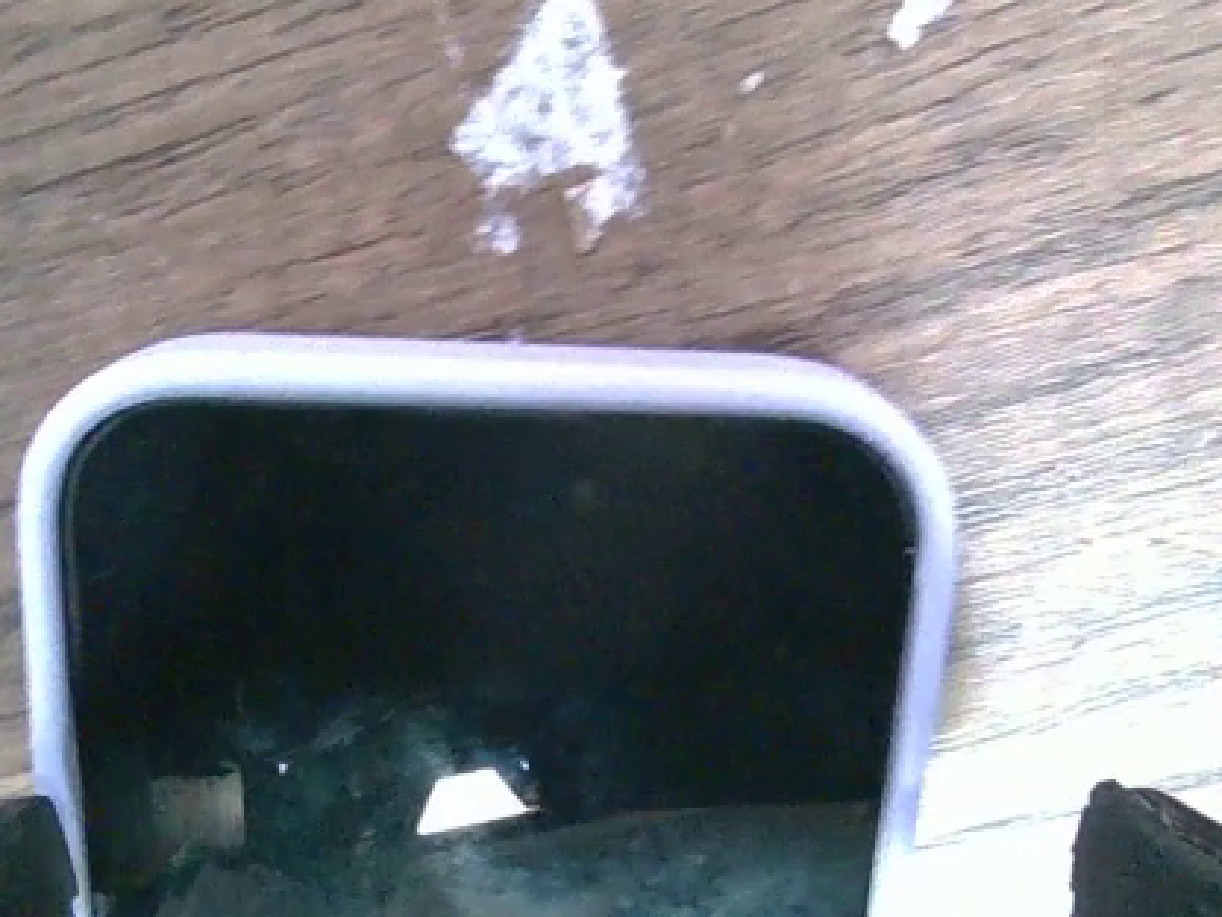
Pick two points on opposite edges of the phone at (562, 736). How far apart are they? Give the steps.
True span ≈ 7.8 cm
Opposite edges: (33, 736), (929, 736)
Span in pixels = 929 - 33 = 896 px
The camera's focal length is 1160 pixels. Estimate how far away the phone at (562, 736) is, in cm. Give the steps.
Depth = focal length × true span / span in pixels = 1160 × 7.8 / 896 = 10.1 cm
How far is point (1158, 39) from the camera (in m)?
0.09
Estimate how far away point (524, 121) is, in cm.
9.4
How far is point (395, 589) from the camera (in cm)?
9.5
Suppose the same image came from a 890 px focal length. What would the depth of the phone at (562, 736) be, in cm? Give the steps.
Depth = focal length × true span / span in pixels = 890 × 7.8 / 896 = 7.7 cm
